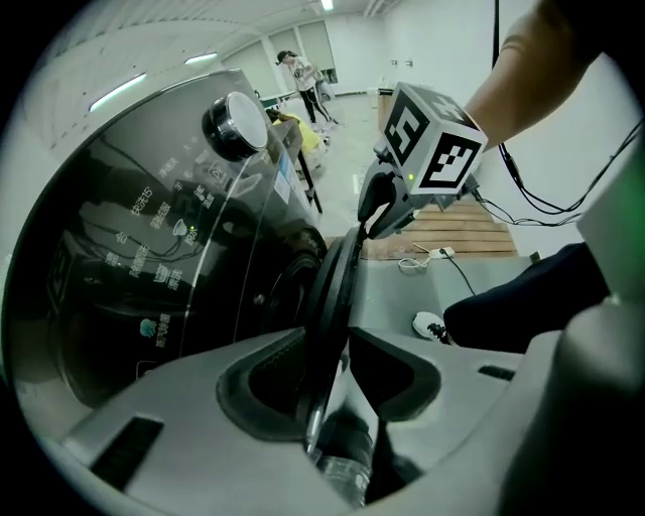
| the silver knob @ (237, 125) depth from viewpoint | 3.5 inches |
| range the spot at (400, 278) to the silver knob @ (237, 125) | 33.4 inches |
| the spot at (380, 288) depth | 30.0 inches |
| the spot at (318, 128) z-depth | 88.8 inches |
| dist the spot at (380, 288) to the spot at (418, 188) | 28.3 inches |
